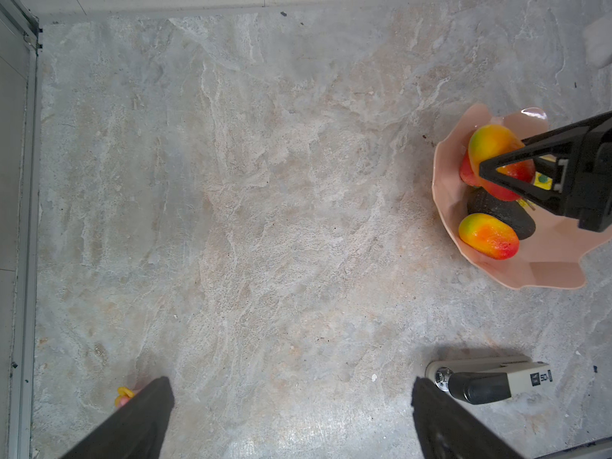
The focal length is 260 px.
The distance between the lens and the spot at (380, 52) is 17.9 in.
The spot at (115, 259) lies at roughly 13.5 in from the camera.
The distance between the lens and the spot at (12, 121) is 14.0 in.
